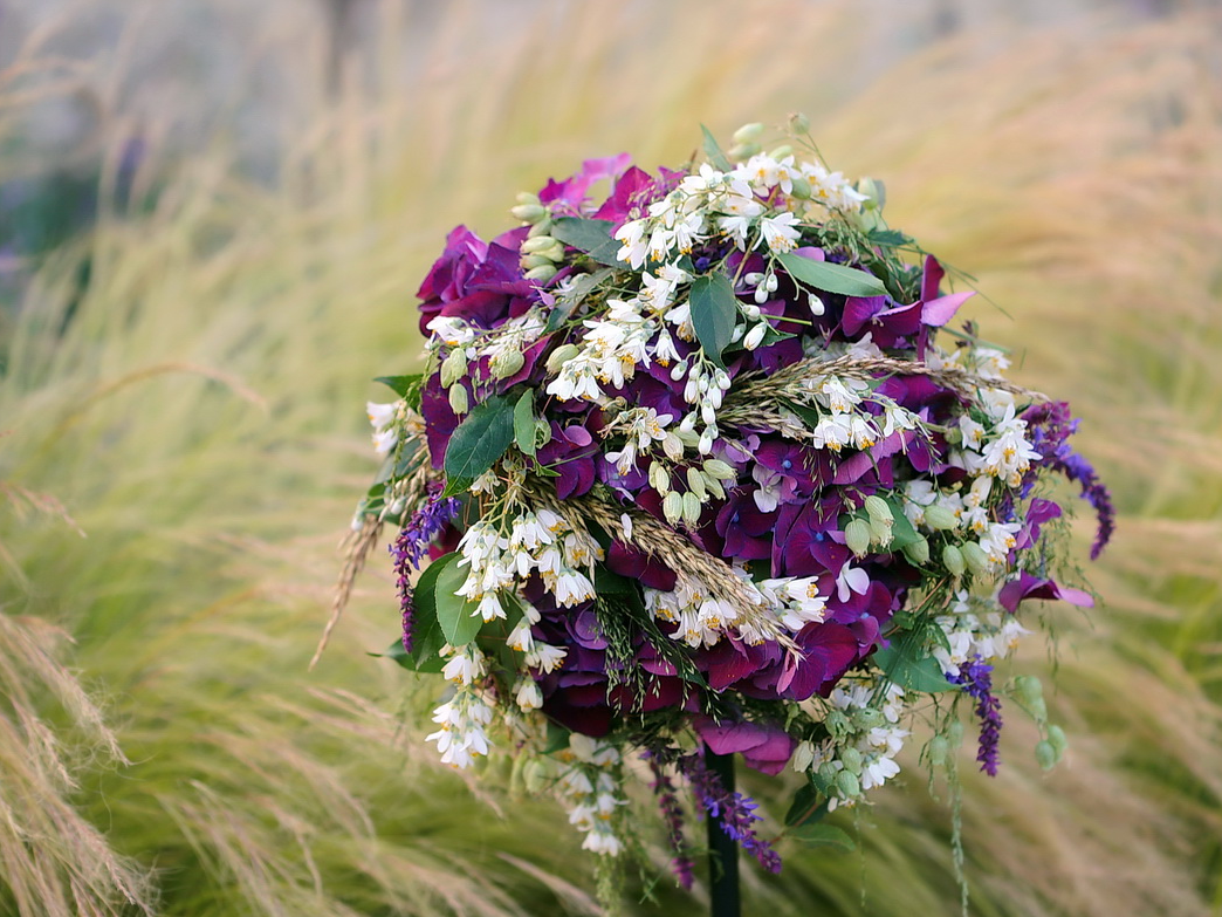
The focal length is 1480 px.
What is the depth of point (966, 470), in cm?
63.1
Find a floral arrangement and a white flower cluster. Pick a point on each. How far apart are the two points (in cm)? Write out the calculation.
Floral arrangement: at (714, 495), depth ≈ 57.8 cm
White flower cluster: at (737, 209), depth ≈ 58.4 cm
Gap across the image ≈ 11.4 cm
Depth gap = 58.4 - 57.8 = 0.6 cm
Distance = sqrt(gap across the image^2 + depth gap^2) = sqrt(11.4^2 + 0.6^2) = 11.4 cm
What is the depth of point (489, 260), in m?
0.617
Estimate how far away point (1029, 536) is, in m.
0.637
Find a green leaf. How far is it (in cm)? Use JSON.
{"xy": [831, 276], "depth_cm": 57.2}
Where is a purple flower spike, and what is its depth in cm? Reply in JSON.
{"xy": [416, 548], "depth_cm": 60.3}
